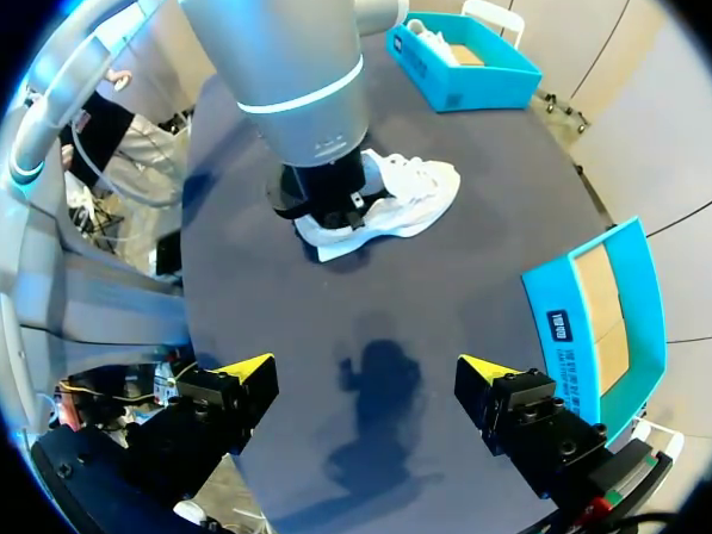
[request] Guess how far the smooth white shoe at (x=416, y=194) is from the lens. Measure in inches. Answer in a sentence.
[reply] The smooth white shoe at (x=416, y=194) has a depth from the camera of 14.3 inches.
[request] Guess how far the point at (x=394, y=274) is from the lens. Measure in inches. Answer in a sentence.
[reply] The point at (x=394, y=274) has a depth from the camera of 16.2 inches.
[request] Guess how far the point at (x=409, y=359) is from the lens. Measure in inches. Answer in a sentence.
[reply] The point at (x=409, y=359) has a depth from the camera of 14.9 inches.
